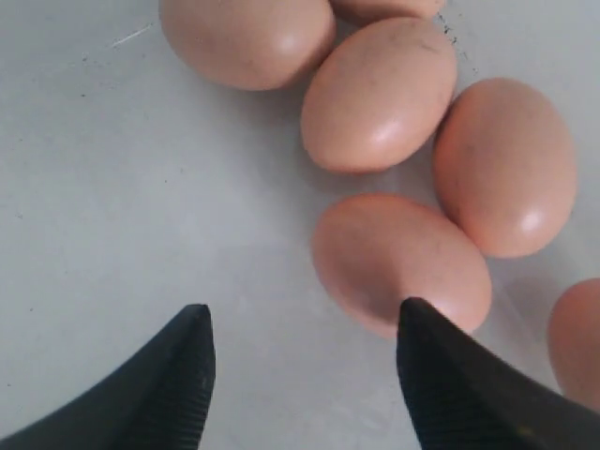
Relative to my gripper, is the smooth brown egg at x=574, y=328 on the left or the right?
The smooth brown egg at x=574, y=328 is positioned to the gripper's right.
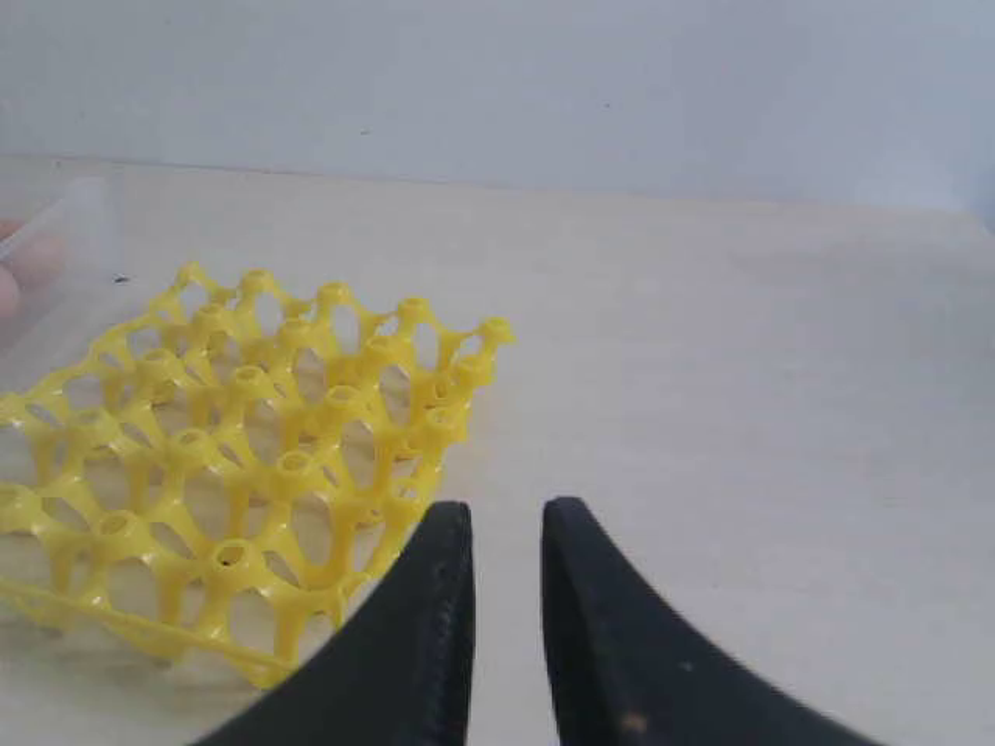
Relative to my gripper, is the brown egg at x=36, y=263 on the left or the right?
The brown egg at x=36, y=263 is positioned to the gripper's left.
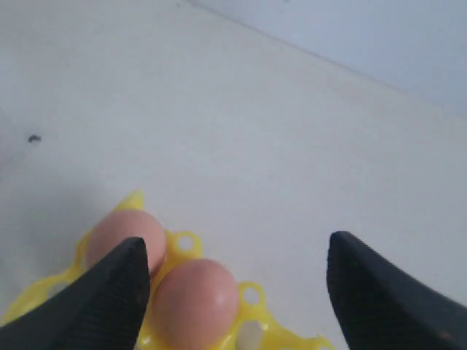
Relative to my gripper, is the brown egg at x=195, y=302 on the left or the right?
The brown egg at x=195, y=302 is positioned to the gripper's left.
